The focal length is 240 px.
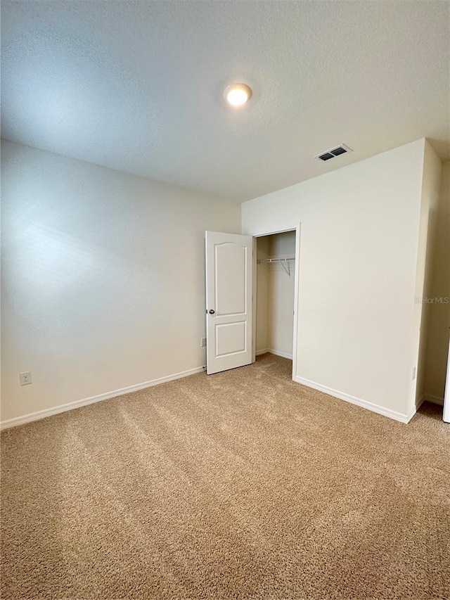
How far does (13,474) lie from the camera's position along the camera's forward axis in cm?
175

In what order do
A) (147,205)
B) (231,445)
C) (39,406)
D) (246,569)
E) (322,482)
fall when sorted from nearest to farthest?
(246,569), (322,482), (231,445), (39,406), (147,205)

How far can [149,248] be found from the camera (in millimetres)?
3045

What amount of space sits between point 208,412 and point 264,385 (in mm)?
940

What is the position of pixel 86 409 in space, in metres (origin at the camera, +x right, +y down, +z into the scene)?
(-1.50, 1.18, 2.63)

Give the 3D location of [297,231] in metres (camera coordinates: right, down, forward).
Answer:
(0.94, -0.89, 3.13)

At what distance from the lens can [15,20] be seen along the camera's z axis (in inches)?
45.8

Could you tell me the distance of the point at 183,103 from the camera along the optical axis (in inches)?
66.5

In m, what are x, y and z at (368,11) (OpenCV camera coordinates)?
(0.67, -1.34, 1.13)

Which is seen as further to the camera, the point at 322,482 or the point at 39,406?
the point at 39,406

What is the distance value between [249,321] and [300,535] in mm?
2726

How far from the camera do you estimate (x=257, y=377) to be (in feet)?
11.2

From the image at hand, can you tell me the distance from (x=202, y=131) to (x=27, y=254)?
196 cm

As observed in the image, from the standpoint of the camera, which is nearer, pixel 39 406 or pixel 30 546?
pixel 30 546

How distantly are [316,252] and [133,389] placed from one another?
111 inches

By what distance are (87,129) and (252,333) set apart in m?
3.19

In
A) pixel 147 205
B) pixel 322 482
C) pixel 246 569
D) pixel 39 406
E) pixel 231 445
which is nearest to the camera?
pixel 246 569

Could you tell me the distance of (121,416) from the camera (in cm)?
248

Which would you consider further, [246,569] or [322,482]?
[322,482]

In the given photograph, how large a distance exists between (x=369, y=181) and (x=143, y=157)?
230cm

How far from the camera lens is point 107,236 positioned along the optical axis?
2748 millimetres

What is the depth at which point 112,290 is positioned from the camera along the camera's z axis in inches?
111

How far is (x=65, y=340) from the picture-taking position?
255 centimetres
